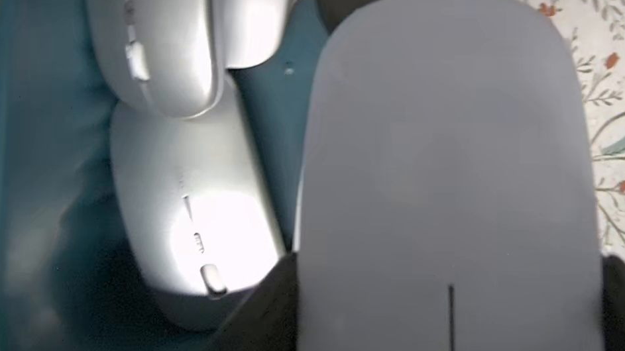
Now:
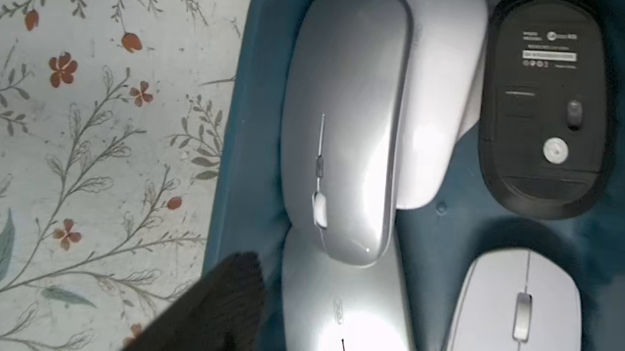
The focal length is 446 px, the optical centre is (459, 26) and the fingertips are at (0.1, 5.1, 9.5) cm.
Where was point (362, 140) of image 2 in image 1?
out of view
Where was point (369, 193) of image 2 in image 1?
[191, 34]
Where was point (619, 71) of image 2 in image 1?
out of view
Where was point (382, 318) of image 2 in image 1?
[228, 172]
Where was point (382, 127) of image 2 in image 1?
out of view
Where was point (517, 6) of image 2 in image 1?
out of view
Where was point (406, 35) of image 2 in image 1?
out of view
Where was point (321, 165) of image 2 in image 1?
[131, 11]
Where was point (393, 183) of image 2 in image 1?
[217, 22]
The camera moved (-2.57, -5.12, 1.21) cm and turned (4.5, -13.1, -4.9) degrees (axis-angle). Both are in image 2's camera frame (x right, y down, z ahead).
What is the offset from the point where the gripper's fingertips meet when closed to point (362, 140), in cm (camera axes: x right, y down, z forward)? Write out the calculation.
Same point in image 1: out of view, so can't triangulate
Estimated depth ≈ 17.0 cm
Right of the camera ≈ -3.7 cm
Down from the camera ≈ 4.0 cm
From the fingertips = (right, down, depth) - fingertips = (-3.7, 4.0, 17.0) - (0.1, 5.1, 9.5) = (-3.8, -1.1, 7.5) cm
Would the fingertips close on that exact spot? no
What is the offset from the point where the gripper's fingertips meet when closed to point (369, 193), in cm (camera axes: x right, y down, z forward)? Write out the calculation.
Same point in image 1: (191, 34)
Lens distortion: small
Without the rotation = (191, 34) rotated by (-4.5, 13.1, 4.9) degrees = (313, 50)
Shift in y = 50 - 193 = -143 px
Pixels from centre = 50 - 26 = 24 px
Depth = (focal length · move down - pixels from centre · move ahead) / shift = (446 · (-5.12) - 24 · 1.21) / (-143) = (-2283.52 - 29.04) / (-143) = -2312.56 / (-143) = 16.2 cm
Right of the camera ≈ -3.3 cm
Down from the camera ≈ 5.7 cm
From the fingertips = (right, down, depth) - fingertips = (-3.3, 5.7, 16.2) - (0.1, 5.1, 9.5) = (-3.4, 0.6, 6.7) cm
Would the fingertips close on that exact spot? no
